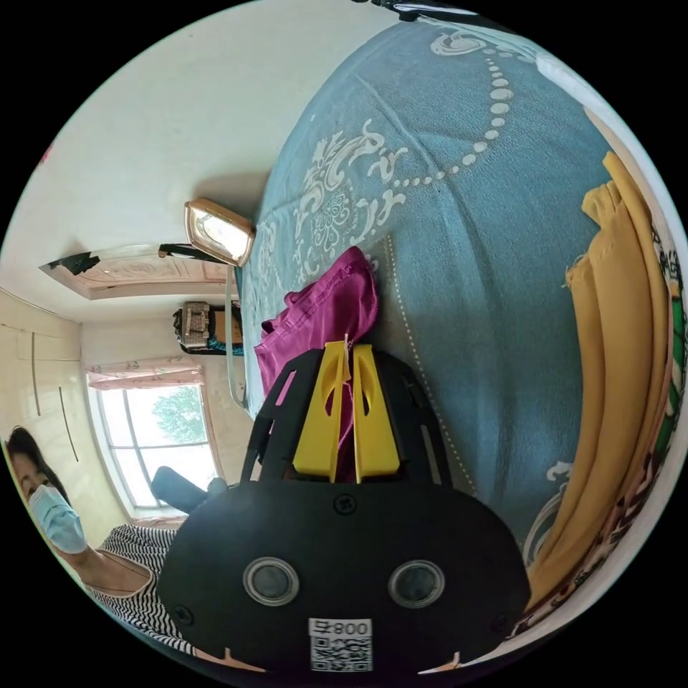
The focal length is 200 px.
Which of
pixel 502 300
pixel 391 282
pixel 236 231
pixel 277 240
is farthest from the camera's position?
pixel 236 231

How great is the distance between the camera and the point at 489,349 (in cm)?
13.7

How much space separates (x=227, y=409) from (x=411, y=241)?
4.530m

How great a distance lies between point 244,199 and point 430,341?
128.7 cm

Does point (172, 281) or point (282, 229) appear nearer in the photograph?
point (282, 229)

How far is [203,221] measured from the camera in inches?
35.57

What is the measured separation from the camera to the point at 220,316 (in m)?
2.946

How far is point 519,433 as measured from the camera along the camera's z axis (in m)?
0.113

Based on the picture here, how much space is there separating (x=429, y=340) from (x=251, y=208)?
1316 mm

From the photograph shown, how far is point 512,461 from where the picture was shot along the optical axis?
0.115 meters

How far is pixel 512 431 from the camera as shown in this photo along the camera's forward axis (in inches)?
4.66

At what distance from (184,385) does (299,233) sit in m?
4.303

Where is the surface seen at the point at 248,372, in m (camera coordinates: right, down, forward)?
(-0.707, 0.154, 1.326)

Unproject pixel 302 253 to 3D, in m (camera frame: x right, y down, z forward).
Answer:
(-0.110, -0.232, 0.443)

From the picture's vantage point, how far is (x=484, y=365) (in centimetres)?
14.2

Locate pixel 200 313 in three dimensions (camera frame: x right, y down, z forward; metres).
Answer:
(-2.298, -0.573, 2.620)

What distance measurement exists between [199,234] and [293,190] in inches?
42.73

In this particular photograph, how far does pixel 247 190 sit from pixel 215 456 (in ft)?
15.267

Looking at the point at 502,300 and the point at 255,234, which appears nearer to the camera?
the point at 502,300

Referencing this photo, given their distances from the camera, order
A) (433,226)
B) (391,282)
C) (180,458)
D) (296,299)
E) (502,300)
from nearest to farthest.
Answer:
(502,300), (433,226), (391,282), (296,299), (180,458)

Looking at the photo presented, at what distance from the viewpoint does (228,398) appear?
3.626 metres

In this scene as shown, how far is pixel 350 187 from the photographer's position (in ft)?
0.890

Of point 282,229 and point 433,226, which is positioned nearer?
point 433,226
